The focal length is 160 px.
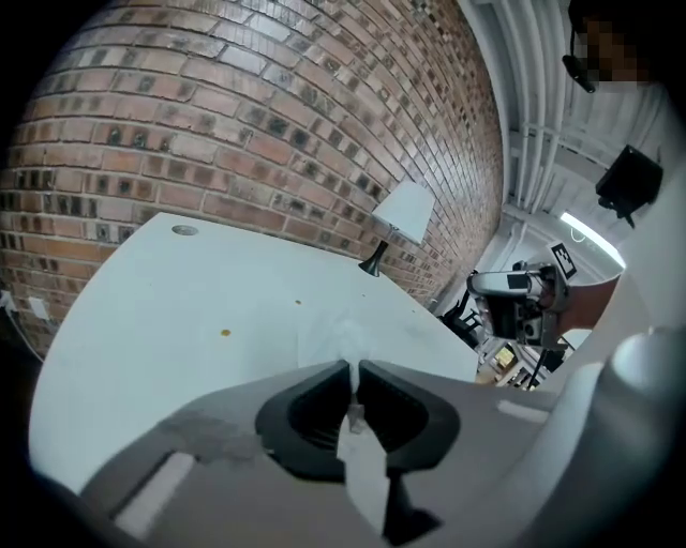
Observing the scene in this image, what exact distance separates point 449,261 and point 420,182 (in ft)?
4.05

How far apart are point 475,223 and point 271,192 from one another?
195.9cm

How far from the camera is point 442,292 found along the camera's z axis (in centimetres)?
227.4

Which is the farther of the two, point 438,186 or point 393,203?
point 438,186

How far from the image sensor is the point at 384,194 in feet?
1.99

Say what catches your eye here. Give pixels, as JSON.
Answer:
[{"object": "crumpled white tissue", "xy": [343, 340]}, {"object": "tabletop", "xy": [194, 310]}, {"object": "brick wall", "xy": [245, 118]}]

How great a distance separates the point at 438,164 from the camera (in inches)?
25.97

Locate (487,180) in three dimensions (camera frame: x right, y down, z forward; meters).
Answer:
(1.271, -0.913, 1.078)

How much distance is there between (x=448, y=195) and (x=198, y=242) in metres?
1.20

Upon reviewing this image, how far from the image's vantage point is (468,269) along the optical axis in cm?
259.4

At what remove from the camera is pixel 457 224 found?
46.50 inches

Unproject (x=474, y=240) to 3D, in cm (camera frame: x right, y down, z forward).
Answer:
(164.9, -51.6, 179.0)

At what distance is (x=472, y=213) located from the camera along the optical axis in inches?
49.31

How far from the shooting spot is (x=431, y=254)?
120.2cm

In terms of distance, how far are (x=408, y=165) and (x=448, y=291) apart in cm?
255.0

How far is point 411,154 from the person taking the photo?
54.8cm

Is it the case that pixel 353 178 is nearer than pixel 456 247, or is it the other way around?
pixel 353 178

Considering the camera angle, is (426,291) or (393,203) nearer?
(393,203)
